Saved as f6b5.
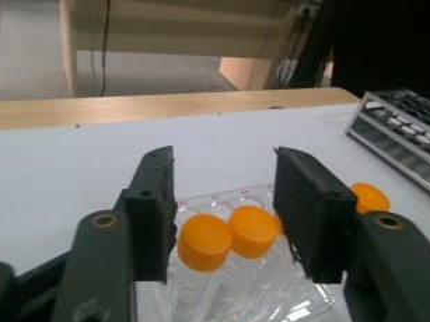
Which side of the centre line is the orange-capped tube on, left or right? Right
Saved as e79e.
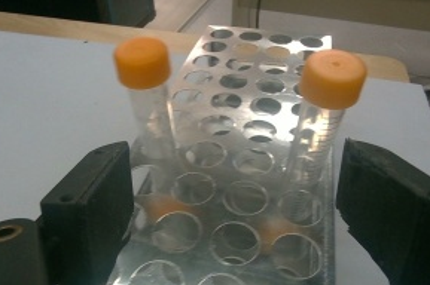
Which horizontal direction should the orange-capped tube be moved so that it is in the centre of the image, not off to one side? Left
